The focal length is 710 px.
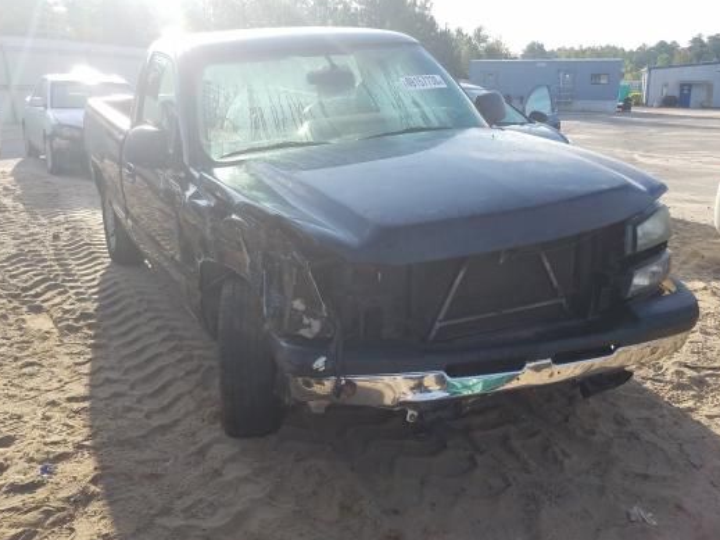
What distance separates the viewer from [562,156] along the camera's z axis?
10.6 feet

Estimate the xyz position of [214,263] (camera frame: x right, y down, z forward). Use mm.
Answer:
(-683, -32, 3337)

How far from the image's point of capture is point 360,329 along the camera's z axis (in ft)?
8.47

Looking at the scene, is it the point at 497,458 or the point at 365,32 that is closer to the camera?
the point at 497,458

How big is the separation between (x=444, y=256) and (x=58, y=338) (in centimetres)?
338

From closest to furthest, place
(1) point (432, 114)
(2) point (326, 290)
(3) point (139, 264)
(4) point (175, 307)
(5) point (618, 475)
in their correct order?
(2) point (326, 290) < (5) point (618, 475) < (1) point (432, 114) < (4) point (175, 307) < (3) point (139, 264)

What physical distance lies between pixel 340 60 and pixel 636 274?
2.09 metres

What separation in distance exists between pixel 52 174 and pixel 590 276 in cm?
1155

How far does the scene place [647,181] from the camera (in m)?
3.01

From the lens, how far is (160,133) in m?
3.80

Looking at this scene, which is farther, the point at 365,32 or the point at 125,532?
the point at 365,32

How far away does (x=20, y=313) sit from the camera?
5331mm

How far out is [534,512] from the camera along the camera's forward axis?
284 cm

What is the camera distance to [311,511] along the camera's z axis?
2.90 metres

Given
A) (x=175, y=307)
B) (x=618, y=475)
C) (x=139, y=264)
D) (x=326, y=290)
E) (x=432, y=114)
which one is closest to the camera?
(x=326, y=290)

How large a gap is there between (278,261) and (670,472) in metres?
1.95

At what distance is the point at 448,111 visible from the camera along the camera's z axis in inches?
161

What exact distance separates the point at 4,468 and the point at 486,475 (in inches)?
86.4

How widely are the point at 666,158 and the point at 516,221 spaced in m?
14.8

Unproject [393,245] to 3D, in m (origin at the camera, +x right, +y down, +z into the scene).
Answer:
(0.11, -0.09, 2.42)

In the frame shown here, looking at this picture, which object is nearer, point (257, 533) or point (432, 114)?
point (257, 533)

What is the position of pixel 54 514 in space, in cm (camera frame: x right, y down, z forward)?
(-125, 100, 294)

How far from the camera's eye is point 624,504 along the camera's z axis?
2870mm
